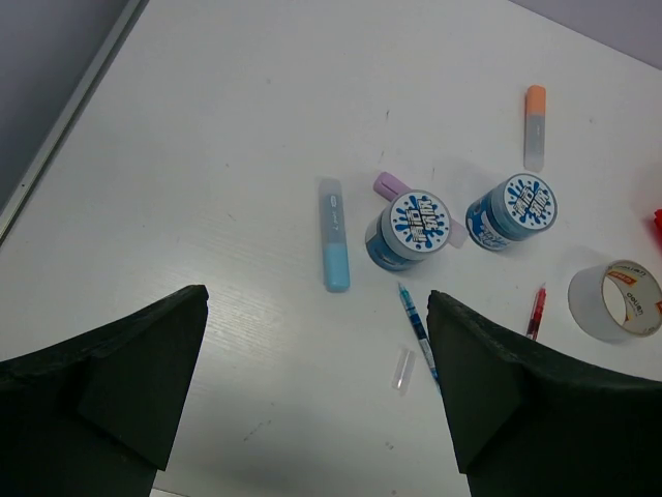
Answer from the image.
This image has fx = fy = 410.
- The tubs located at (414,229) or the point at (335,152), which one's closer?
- the tubs located at (414,229)
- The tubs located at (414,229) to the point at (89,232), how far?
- 0.300 meters
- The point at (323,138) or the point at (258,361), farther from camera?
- the point at (323,138)
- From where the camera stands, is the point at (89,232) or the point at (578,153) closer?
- the point at (89,232)
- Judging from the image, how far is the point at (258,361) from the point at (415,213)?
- 0.199 meters
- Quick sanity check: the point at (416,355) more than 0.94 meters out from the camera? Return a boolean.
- false
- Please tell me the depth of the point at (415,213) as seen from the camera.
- 0.373 meters
